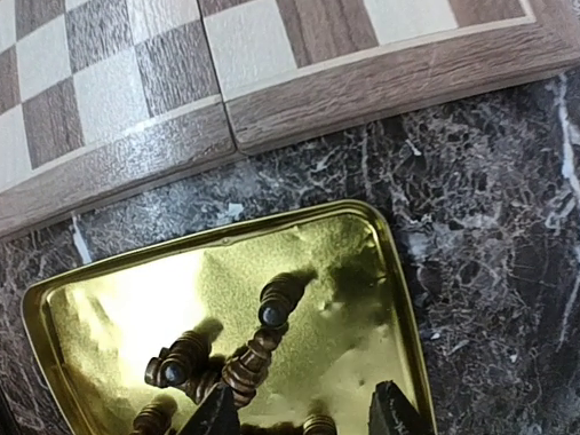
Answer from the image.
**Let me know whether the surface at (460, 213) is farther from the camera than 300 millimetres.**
nope

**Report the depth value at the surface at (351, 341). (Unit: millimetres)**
160 millimetres

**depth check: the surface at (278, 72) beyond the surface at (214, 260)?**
nope

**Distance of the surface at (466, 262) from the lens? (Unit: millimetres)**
156 millimetres

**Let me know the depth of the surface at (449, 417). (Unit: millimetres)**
163 millimetres

